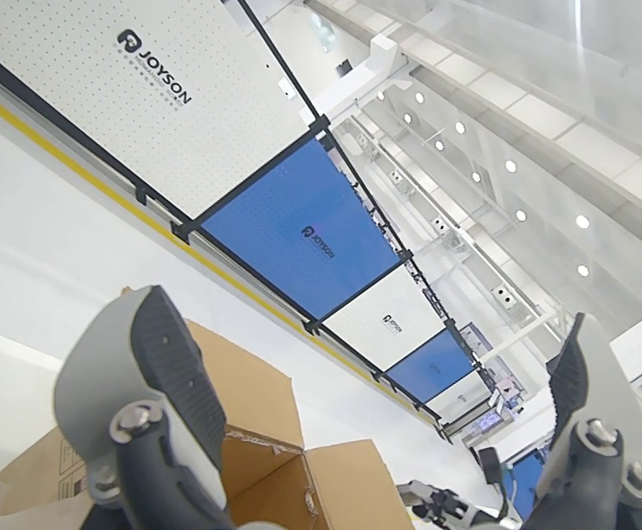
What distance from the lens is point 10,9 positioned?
186.7cm

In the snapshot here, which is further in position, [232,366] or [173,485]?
[232,366]

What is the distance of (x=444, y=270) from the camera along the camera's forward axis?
744.0cm

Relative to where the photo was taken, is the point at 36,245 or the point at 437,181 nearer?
the point at 36,245

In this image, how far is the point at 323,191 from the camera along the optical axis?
2775 mm

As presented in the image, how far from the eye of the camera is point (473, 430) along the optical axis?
569.4 centimetres

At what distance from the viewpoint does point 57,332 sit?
4.644 ft

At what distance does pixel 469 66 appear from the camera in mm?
7187

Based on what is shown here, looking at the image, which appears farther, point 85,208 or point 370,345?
point 370,345

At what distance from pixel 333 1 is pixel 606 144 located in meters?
6.531

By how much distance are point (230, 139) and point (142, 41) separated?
597 mm

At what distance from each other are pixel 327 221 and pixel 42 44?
1.765 meters

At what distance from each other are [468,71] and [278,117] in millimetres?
6174

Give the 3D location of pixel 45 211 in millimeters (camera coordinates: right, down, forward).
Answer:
(-1116, -214, 1762)

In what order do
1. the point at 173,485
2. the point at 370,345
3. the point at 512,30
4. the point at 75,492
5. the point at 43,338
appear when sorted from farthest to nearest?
the point at 512,30 > the point at 370,345 > the point at 43,338 > the point at 75,492 > the point at 173,485

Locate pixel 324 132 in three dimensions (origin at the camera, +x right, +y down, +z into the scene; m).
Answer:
(0.031, -0.806, 2.526)

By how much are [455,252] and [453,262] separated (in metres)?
0.204

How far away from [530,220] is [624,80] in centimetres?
299.9

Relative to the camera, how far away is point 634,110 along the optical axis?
4991 mm

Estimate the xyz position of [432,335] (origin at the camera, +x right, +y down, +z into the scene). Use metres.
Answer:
(1.221, 0.760, 4.219)

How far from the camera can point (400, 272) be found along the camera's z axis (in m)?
3.499

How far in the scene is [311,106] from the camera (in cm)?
240.6

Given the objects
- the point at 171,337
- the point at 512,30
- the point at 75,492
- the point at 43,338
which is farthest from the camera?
the point at 512,30
